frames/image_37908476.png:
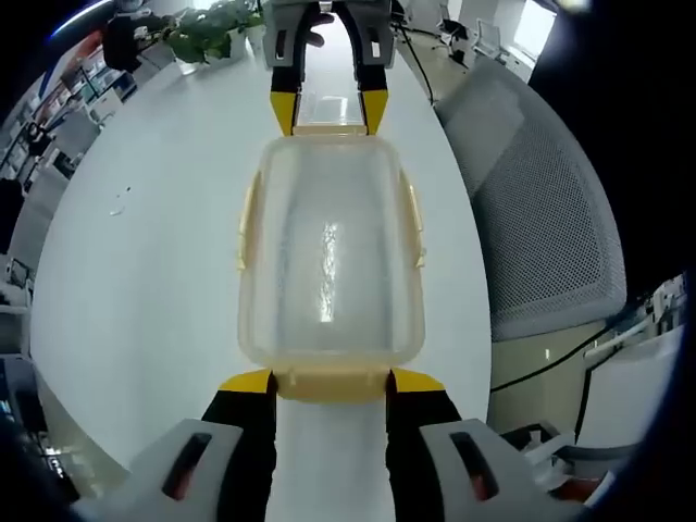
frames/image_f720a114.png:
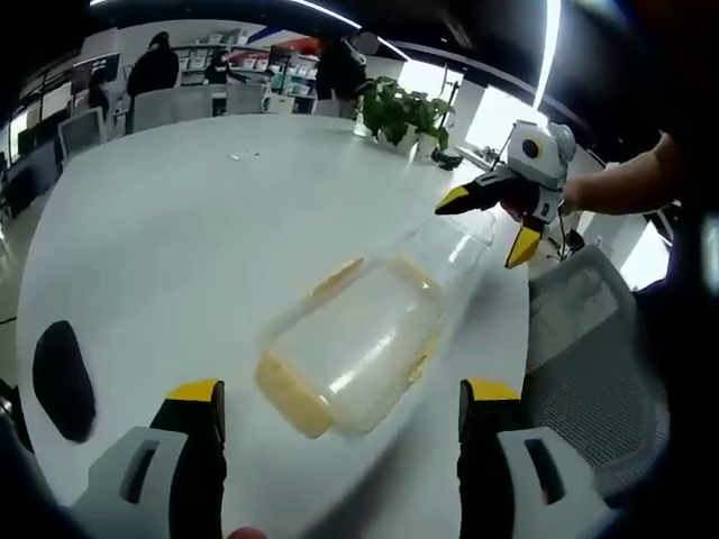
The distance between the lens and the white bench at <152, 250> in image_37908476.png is 25 cm.
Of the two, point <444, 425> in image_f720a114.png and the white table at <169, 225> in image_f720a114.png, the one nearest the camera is point <444, 425> in image_f720a114.png.
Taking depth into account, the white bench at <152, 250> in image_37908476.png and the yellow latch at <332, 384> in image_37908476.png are 31 cm apart.
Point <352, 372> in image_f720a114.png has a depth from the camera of 17 cm.
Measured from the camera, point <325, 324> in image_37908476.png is 19 cm away.
